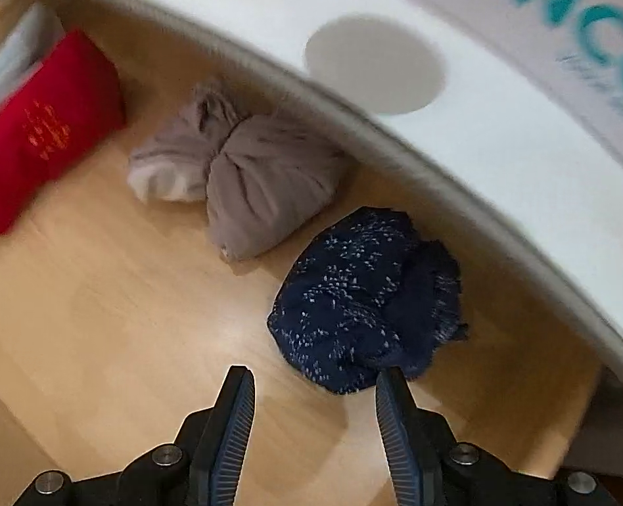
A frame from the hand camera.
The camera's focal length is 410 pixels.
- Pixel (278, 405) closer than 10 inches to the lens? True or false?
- True.
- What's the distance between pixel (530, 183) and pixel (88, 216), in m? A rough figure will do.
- The distance is about 0.21 meters.
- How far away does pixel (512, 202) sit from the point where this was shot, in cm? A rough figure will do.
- It's 8 centimeters away.
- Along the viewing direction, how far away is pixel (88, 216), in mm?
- Maybe 202 millimeters.
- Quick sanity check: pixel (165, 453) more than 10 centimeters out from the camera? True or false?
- False.
